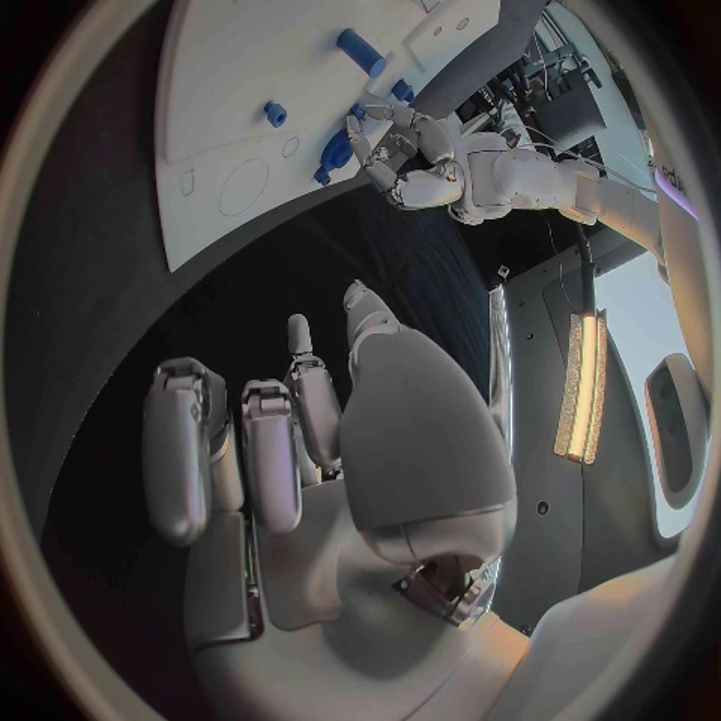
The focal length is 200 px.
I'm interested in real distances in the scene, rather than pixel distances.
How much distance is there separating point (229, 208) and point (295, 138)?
0.302ft

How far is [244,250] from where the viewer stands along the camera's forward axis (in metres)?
0.285

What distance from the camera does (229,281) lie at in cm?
27.0

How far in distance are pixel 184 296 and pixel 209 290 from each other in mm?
40

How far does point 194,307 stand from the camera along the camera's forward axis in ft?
0.755

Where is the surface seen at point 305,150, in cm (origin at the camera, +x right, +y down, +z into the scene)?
(-6.0, -20.4, 19.2)

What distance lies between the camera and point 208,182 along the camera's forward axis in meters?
0.118

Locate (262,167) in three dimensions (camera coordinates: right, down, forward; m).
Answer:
(-0.096, -0.160, 0.160)

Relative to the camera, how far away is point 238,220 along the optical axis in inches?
7.82

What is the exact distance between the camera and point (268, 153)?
15.1 cm

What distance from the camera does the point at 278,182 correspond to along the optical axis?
0.205 meters

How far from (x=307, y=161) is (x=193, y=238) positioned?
0.532ft

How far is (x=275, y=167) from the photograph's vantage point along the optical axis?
0.178 meters

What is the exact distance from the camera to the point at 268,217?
295mm

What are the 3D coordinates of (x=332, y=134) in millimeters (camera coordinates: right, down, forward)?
(-29, -234, 198)
